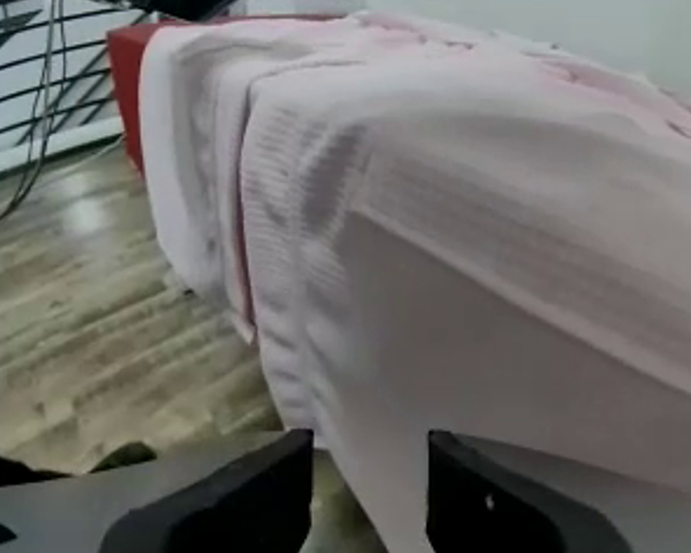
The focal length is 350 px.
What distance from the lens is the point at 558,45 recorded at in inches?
24.68

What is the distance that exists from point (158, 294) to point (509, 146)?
117.7 centimetres

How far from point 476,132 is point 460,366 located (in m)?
0.08

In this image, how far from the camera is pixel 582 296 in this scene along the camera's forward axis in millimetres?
84

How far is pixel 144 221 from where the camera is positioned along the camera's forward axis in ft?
4.42

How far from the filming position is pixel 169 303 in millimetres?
1054

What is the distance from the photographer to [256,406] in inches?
33.13

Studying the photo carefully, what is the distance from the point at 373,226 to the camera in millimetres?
134

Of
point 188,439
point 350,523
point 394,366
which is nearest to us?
point 394,366

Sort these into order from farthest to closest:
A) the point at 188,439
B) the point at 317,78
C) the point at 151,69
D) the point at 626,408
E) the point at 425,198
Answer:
the point at 188,439, the point at 151,69, the point at 317,78, the point at 425,198, the point at 626,408

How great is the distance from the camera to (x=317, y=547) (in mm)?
621

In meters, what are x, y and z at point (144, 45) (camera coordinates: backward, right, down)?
(-0.378, -0.267, -0.300)

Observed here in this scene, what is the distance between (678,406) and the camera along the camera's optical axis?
66 millimetres

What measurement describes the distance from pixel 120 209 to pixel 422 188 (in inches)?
65.27

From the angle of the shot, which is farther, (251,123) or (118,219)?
(118,219)

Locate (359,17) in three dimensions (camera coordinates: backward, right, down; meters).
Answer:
(-0.421, 0.017, -0.359)

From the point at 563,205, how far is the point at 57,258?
5.144ft

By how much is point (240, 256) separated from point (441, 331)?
0.20m

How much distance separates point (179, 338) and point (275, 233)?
90.8 centimetres

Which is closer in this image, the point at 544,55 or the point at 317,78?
the point at 317,78

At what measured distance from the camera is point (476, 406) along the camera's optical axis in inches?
4.77

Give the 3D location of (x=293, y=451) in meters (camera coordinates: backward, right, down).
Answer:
(-0.091, -0.014, 0.047)

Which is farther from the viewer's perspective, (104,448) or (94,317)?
(94,317)
